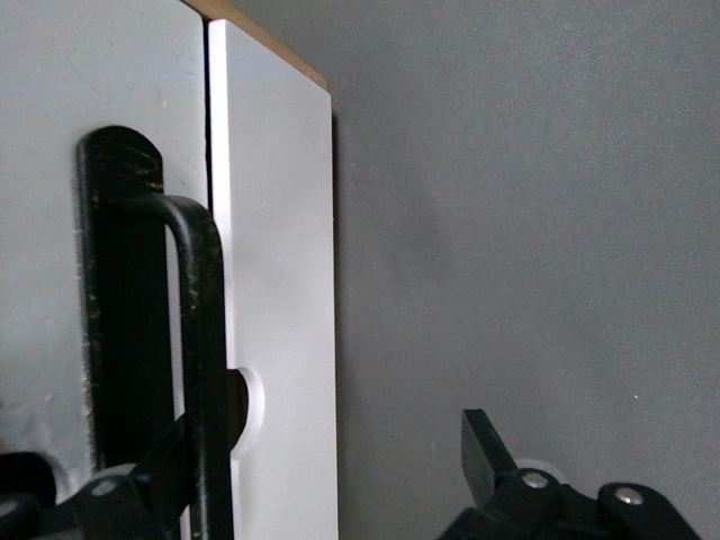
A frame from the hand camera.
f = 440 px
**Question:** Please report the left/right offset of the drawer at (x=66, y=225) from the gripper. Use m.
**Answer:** left by 0.073 m

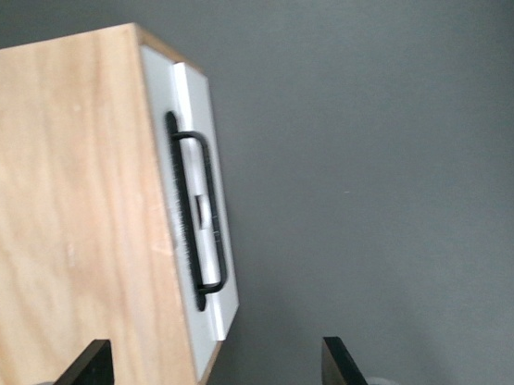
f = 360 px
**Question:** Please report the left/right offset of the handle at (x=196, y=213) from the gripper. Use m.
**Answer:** left by 0.038 m

